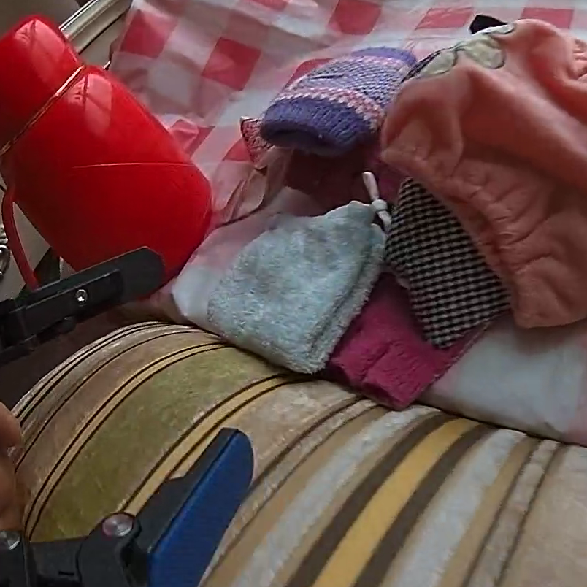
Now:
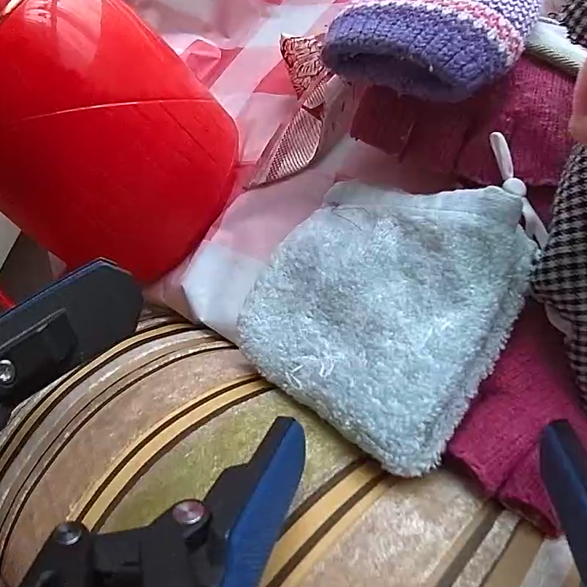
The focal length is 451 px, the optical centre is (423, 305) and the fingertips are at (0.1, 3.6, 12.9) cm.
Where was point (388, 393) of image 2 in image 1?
[291, 321]
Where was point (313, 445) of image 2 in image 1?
[248, 368]
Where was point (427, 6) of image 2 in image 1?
[320, 96]
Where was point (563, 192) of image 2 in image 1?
[396, 199]
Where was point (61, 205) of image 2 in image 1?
[87, 231]
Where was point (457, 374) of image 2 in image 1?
[331, 307]
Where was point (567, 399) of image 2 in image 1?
[411, 329]
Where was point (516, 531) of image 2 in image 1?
[370, 405]
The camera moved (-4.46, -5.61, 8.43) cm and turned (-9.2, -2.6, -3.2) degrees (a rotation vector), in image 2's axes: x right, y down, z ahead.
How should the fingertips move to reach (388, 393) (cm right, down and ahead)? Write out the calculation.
Same point in image 1: (291, 321)
Lens distortion: small
With the camera's turn undone = (291, 321) rotated by (9.2, 2.6, 3.2) degrees = (313, 242)
Shift in y = 242 - 393 = -151 px
Pixels from centre = 242 - 305 = -63 px
Depth = (focal length * move down - pixels from centre * move ahead) / shift = (451 * (-5.61) - (-63) * 8.43) / (-151) = (-2530.11 - (-531.09)) / (-151) = -1999.02 / (-151) = 13.2 cm
Right of the camera = (x - centre x) * depth / focal length = (388 - 423) * 13.2 / 451 = -1.0 cm
Down from the camera = (y - centre y) * depth / focal length = (393 - 305) * 13.2 / 451 = 2.6 cm
From the fingertips = (right, down, depth) - fingertips = (-1.0, 2.6, 13.2) - (0.1, 3.6, 12.9) = (-1.1, -1.0, 0.3) cm
Is that point where the fingertips would close? maybe
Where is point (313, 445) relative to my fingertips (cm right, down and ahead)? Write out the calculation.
Same point in image 1: (248, 368)
Lens distortion: small
With the camera's turn undone = (248, 368) rotated by (9.2, 2.6, 3.2) degrees = (271, 286)
Shift in y = 286 - 445 = -159 px
Pixels from centre = 286 - 305 = -19 px
Depth = (focal length * move down - pixels from centre * move ahead) / shift = (451 * (-5.61) - (-19) * 8.43) / (-159) = (-2530.11 - (-160.17)) / (-159) = -2369.94 / (-159) = 14.9 cm
Right of the camera: about -3.8 cm
Down from the camera: about 4.9 cm
From the fingertips = (right, down, depth) - fingertips = (-3.8, 4.9, 14.9) - (0.1, 3.6, 12.9) = (-3.9, 1.3, 2.0) cm
Is that point where the fingertips would close? no
